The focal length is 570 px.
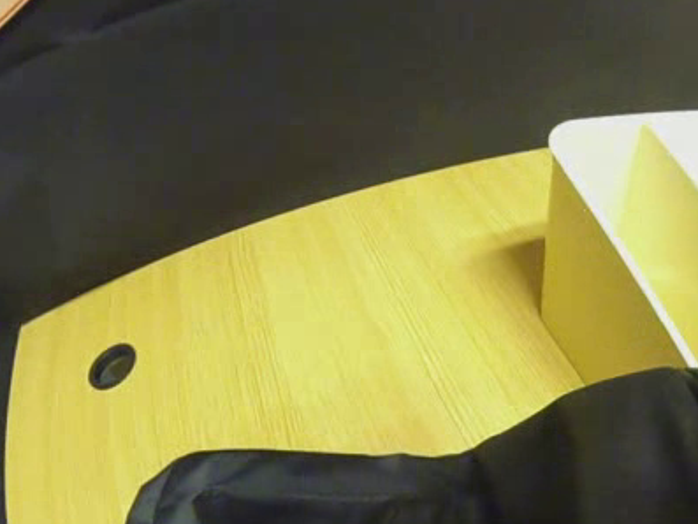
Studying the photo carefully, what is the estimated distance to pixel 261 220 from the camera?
65.5 cm

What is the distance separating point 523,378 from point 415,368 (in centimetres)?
8.9

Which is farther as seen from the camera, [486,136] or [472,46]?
[486,136]

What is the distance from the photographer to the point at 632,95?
621mm

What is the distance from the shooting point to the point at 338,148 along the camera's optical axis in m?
0.601

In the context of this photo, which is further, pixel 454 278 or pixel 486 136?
pixel 486 136

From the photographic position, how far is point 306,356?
487 mm

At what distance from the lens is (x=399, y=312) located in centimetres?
50.5

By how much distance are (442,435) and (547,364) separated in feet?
0.366

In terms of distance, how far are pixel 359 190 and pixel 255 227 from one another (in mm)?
127

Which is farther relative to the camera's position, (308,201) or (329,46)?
(308,201)

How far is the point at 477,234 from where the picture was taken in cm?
57.3

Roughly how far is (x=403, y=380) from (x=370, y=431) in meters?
0.056

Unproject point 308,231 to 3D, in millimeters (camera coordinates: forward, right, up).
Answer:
(624, -46, 39)

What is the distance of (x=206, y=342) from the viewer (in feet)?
1.733

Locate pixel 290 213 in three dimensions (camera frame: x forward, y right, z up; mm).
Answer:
(655, -70, 64)

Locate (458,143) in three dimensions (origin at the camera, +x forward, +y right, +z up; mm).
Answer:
(641, 114, 157)

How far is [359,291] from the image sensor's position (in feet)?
1.760

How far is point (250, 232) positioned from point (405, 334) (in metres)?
0.255

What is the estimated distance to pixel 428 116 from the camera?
1.957 ft

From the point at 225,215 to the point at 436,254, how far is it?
245mm
